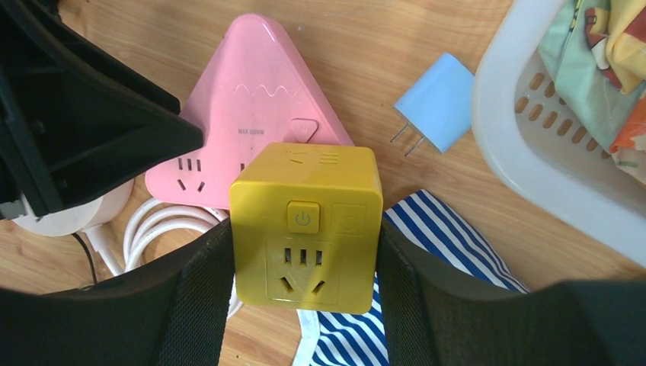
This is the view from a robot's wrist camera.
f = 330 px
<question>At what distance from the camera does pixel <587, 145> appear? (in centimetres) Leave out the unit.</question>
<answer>20</answer>
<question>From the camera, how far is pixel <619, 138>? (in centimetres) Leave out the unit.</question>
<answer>17</answer>
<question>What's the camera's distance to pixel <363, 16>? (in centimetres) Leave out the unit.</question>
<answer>21</answer>
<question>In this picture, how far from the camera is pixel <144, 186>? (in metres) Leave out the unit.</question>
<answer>0.25</answer>
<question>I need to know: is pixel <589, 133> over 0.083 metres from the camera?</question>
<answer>yes</answer>
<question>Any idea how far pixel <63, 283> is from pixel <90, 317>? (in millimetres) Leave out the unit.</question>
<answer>293</answer>
